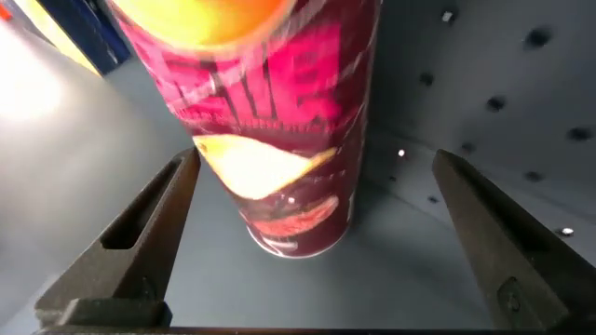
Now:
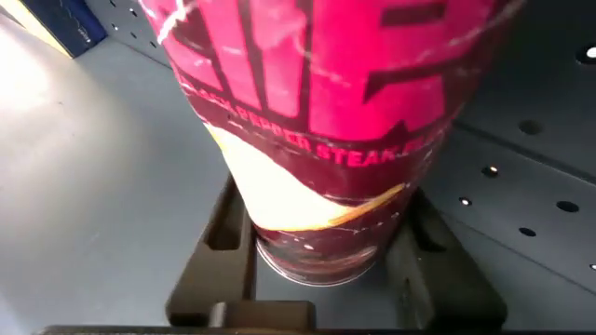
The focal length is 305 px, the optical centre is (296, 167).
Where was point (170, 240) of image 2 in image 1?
[197, 233]
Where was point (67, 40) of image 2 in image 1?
[98, 61]
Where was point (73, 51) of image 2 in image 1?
[102, 70]
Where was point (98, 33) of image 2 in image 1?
[123, 54]
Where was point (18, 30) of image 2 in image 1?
[49, 49]
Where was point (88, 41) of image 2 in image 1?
[115, 61]
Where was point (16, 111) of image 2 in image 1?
[54, 123]
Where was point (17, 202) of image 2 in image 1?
[63, 202]
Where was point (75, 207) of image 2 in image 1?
[114, 207]
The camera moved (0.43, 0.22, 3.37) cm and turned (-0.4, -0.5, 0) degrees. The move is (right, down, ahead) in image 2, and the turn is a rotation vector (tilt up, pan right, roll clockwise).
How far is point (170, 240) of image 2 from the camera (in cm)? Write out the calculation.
Same point in image 1: (197, 233)
Lens distortion: small
With the camera's turn undone = (197, 233) rotated by (0.4, 0.5, 0) degrees = (200, 231)
Parallax in x = 200 - 170 = 30 px
Pixels from centre = 200 - 296 = -96 px
Depth = (focal length · move right - pixels from centre · move ahead) / parallax = (305 · 0.43 - (-96) · 3.37) / 30 = (131.15 - (-323.52)) / 30 = 454.67 / 30 = 15.2 cm
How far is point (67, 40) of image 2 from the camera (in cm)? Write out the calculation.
Same point in image 1: (98, 61)
Lens distortion: small
With the camera's turn undone = (98, 61) rotated by (0.4, 0.5, 0) degrees = (101, 59)
Parallax in x = 101 - 67 = 34 px
Pixels from centre = 101 - 296 = -195 px
Depth = (focal length · move right - pixels from centre · move ahead) / parallax = (305 · 0.43 - (-195) · 3.37) / 34 = (131.15 - (-657.15)) / 34 = 788.3 / 34 = 23.2 cm
